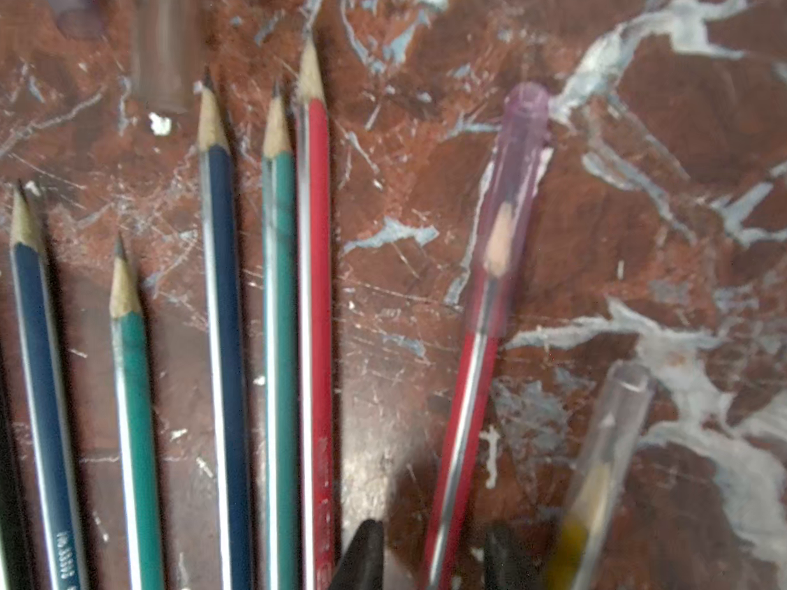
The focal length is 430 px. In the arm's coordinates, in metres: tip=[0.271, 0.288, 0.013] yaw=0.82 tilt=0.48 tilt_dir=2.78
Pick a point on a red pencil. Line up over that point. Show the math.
Red pencil: at (319, 506)
Going straight down, the gripper lands at: (435, 535)
Error right in the image ≈ -0.027 m
Error up in the image ≈ 0.003 m
Image right, in the arm's axes = (cos(yaw), sin(yaw)) = (cos(0.82), sin(0.82)) = (0.682, 0.731)
Image up, in the arm's axes = (-sin(yaw), cos(yaw)) = (-0.731, 0.682)
Move = error right · image right + error up · image up = -0.027 · (0.682, 0.731) + 0.003 · (-0.731, 0.682) = (-0.021, -0.018) m
New position = tip + move = (0.271, 0.288) + (-0.021, -0.018) = (0.250, 0.270) m
Length of the move = √((-0.021)² + (-0.018)²) = 0.028 m
Lined up to begin with (within 0.02 m)? 0.028 ≥ 0.02, so no
